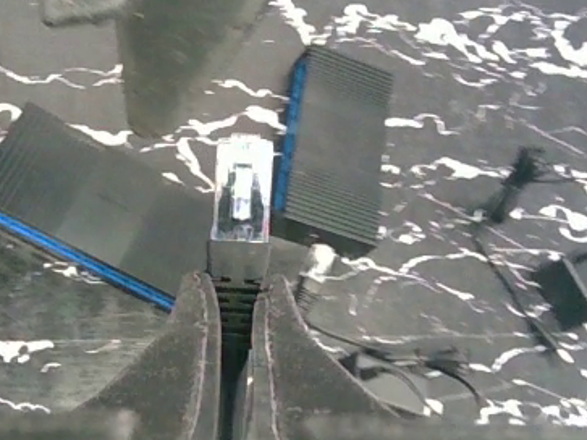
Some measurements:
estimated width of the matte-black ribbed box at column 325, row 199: 7 cm
